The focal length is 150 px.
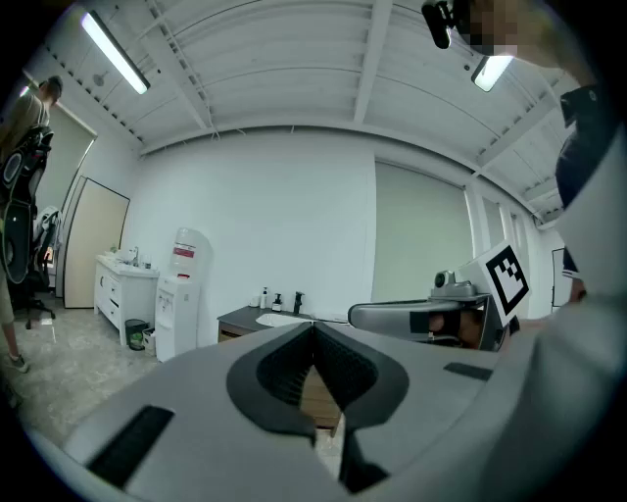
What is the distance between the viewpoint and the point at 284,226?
1345mm

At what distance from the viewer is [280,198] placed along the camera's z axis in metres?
1.404

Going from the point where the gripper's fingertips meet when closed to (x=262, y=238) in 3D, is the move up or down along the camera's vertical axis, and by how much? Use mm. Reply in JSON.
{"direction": "up", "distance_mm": 153}

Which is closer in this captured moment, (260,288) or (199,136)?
(260,288)

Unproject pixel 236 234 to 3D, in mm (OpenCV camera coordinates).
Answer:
(-740, -143, 1347)

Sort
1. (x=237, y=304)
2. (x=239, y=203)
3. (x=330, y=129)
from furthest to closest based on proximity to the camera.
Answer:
(x=330, y=129) → (x=239, y=203) → (x=237, y=304)

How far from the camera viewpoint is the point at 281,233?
133.3cm

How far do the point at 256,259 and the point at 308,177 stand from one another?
37.94 inches

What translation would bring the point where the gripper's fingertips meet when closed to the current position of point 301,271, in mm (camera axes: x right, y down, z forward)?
(-106, 134, 1155)

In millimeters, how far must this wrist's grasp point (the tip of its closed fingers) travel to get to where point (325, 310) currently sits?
1187

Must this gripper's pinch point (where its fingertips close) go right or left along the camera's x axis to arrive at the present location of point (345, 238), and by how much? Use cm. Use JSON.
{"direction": "right", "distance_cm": 28.7}

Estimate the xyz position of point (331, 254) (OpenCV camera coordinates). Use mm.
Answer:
(167, 44, 1286)

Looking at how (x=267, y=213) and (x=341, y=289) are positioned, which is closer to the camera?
(x=341, y=289)

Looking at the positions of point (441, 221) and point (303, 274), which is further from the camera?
point (441, 221)

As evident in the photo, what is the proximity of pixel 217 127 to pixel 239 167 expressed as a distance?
0.844 meters

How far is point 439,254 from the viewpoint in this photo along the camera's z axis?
55.36 inches

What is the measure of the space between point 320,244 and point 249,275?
0.702m

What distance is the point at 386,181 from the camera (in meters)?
1.583

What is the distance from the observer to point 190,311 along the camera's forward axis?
1.102 meters

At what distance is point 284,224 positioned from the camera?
1351 millimetres

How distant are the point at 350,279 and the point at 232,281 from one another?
1066mm

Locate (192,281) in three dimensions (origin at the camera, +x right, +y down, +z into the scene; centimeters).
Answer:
(-112.5, 30.5, 115.0)

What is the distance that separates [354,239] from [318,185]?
64.6cm

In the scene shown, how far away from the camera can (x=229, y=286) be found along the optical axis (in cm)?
125.3

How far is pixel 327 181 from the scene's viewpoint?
4.681 feet

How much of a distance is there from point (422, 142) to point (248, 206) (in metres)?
2.185

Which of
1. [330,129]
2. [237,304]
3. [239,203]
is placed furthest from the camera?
[330,129]
